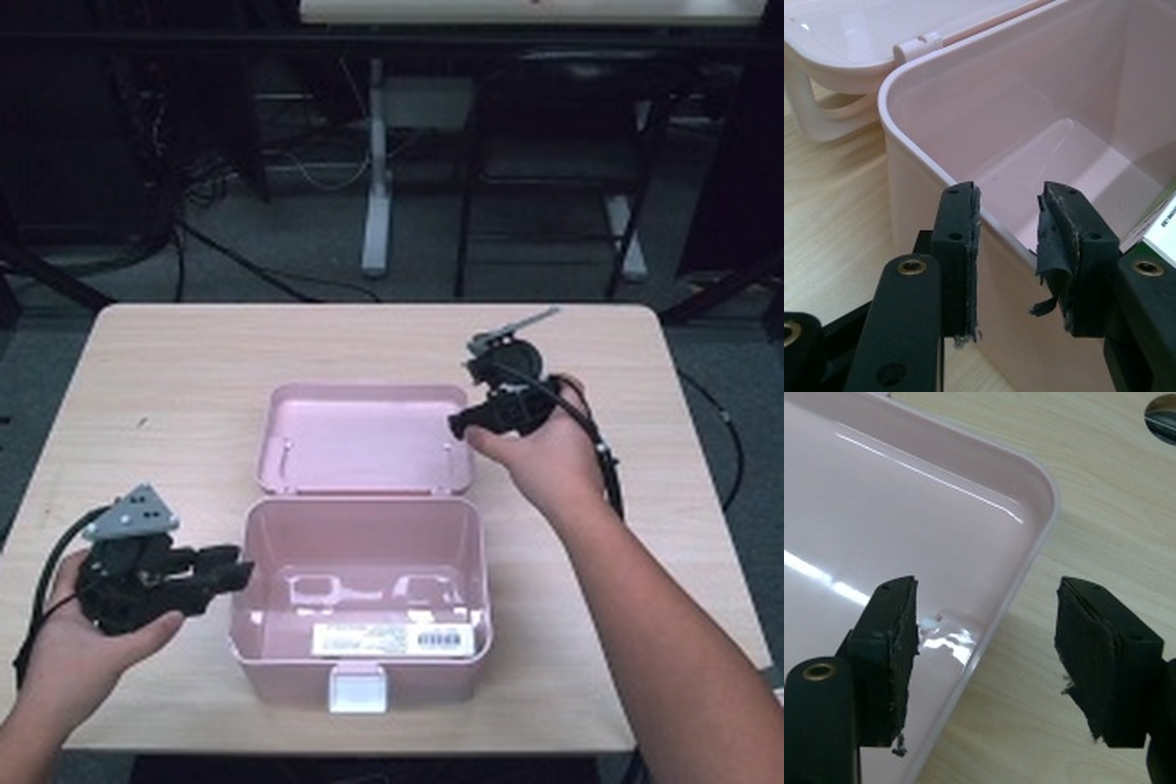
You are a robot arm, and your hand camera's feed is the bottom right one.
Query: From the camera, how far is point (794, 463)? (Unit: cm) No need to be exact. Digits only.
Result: 27
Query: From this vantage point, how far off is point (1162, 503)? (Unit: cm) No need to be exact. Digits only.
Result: 27
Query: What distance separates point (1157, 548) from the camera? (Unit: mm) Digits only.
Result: 261
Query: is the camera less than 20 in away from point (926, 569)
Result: yep
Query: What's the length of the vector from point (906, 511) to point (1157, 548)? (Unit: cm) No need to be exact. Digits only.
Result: 17
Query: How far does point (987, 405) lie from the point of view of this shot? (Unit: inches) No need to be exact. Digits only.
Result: 12
